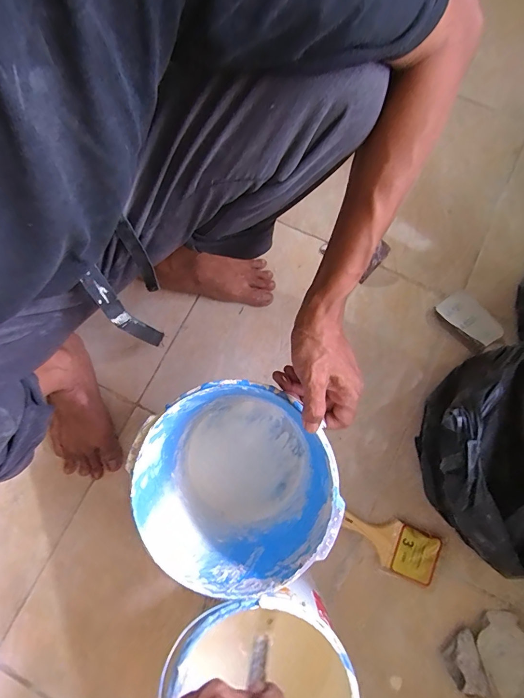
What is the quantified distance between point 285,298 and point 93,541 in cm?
48.1

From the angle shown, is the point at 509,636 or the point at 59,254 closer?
the point at 59,254

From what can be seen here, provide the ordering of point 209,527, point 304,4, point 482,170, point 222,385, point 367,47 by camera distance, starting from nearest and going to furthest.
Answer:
point 304,4 → point 367,47 → point 222,385 → point 209,527 → point 482,170

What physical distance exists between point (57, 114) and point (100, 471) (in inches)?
19.11

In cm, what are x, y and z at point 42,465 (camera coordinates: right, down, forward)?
(-33.6, 18.0, 55.1)

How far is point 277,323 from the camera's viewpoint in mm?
615

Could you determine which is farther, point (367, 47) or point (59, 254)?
point (59, 254)

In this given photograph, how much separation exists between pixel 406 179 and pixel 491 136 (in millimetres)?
579

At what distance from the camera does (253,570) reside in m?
0.391

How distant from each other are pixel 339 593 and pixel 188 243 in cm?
52.2

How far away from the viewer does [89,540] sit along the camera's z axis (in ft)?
1.757

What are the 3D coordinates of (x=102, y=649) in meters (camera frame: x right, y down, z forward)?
(-0.221, 0.417, 0.498)

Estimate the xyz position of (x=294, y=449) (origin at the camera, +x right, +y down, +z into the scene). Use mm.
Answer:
(50, 153, 550)

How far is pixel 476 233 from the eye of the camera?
636 millimetres

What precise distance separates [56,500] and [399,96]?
2.147ft

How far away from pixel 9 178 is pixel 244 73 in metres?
0.171

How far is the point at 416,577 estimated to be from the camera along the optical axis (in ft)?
1.669

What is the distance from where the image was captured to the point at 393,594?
51.7 cm

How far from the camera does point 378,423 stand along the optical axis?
22.82 inches

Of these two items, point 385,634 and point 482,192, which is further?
point 482,192

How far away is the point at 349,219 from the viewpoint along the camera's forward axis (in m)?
0.329

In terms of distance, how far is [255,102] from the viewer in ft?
0.891

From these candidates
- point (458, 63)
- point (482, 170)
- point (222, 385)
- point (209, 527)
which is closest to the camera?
point (458, 63)
